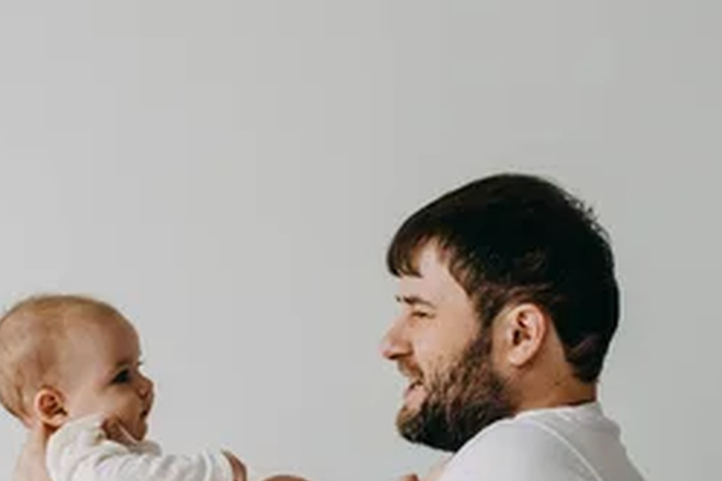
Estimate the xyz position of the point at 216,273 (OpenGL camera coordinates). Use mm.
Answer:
(-214, -49, -2434)

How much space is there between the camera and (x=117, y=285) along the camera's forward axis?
2430 mm

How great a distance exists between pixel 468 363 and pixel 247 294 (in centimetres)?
78

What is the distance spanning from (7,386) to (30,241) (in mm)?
638

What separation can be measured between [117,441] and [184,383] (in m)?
0.63

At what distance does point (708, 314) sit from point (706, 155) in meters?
0.24

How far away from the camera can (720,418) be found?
241 cm

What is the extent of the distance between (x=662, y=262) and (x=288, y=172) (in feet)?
1.86

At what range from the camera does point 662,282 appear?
2438 mm

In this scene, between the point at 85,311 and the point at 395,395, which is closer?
the point at 85,311

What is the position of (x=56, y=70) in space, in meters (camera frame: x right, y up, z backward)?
(-0.46, 0.25, -2.49)

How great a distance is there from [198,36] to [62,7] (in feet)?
0.69

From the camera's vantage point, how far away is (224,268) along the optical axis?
2.43 meters

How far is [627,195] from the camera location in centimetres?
246

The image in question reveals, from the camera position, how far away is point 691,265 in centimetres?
245

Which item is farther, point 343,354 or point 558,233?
point 343,354

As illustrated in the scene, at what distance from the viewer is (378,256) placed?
2.45m

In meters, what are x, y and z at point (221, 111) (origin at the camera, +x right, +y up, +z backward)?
(-0.21, 0.19, -2.48)

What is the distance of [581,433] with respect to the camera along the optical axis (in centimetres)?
164

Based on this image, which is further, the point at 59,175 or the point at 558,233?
the point at 59,175

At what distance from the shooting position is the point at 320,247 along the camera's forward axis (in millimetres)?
2446
